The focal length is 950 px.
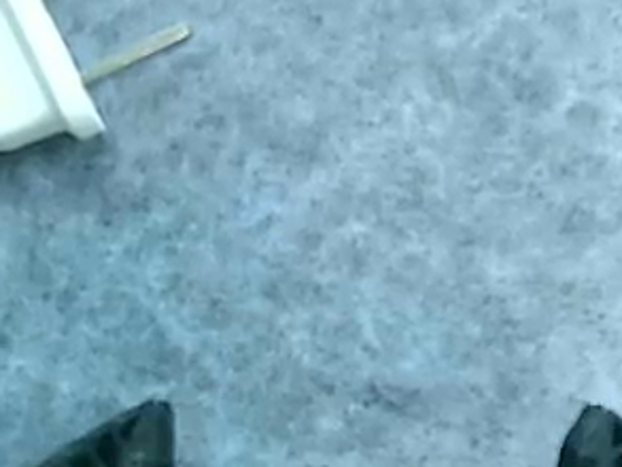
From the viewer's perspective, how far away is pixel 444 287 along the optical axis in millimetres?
129

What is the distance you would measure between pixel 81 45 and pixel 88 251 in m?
0.03

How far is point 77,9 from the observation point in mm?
123

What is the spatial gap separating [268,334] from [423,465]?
0.089 feet

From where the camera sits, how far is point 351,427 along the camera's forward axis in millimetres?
127

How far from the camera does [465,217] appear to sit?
0.13m

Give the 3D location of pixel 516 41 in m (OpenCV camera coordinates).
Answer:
(0.028, -0.026, 0.132)

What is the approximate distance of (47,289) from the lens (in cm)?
12.1

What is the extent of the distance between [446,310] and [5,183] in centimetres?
6.0

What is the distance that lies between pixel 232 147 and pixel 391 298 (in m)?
0.03

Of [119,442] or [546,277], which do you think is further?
[546,277]

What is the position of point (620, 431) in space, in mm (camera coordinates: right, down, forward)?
(35, 23, 111)

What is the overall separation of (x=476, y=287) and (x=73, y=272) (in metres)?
0.05

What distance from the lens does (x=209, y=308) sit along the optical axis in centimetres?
12.4

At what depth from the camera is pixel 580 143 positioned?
13.3 cm

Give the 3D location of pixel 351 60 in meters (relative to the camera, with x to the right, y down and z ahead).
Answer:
(0.005, -0.023, 0.128)

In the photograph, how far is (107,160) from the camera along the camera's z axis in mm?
123

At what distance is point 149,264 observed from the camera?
123mm

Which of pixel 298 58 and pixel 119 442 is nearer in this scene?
pixel 119 442
